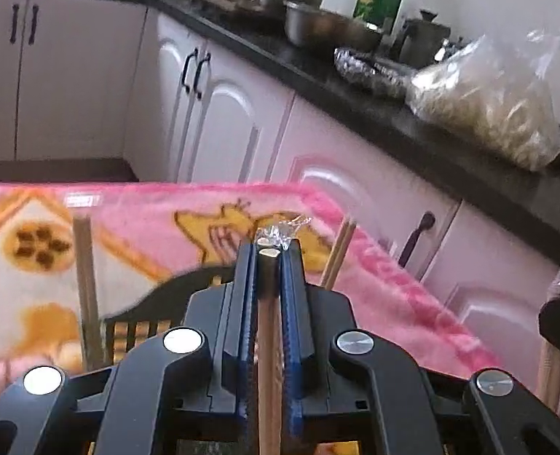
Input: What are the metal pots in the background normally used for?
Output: They are normally used for cooking food.
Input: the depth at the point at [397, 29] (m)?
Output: 1.114 m.
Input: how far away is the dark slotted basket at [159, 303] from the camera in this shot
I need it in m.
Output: 0.276 m.
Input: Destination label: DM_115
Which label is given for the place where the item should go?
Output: The label given is DM_115.
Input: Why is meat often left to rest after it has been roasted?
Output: Resting allows the juices to redistribute, so the meat stays moist when it is cut.
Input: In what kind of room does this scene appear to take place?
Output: The scene appears to take place in a kitchen.
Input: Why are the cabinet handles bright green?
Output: The cabinet handles are black, not green.
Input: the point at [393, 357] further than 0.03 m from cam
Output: Yes.
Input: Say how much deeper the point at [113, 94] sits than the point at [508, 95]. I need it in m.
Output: 0.846 m.
